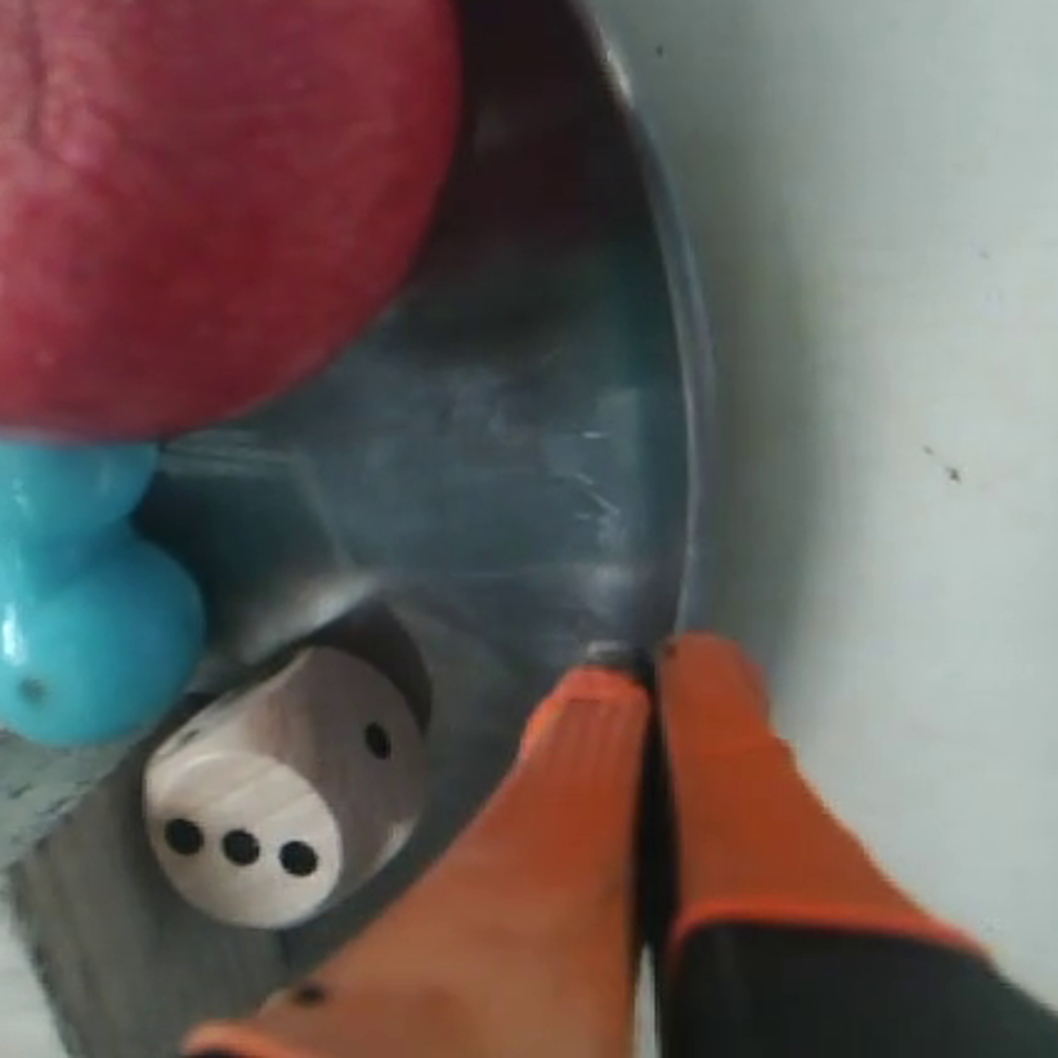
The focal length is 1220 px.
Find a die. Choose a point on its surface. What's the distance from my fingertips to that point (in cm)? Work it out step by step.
Where the fingertips would meet: pixel (653, 741), depth ≈ 12.0 cm
Die: pixel (282, 795), depth ≈ 16.3 cm
Forward = object depth − fingertip depth = 16.3 − 12.0 = 4.3 cm
Right of the fingertips ≈ -4.9 cm
Down from the fingertips ≈ 1.8 cm
Straight-line distance = √(forward² + right² + down²) = √(4.3² + (-4.9)² + 1.8²) = 6.8 cm
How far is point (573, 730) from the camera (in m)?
0.095
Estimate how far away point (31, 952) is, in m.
0.151
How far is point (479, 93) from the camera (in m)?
0.164
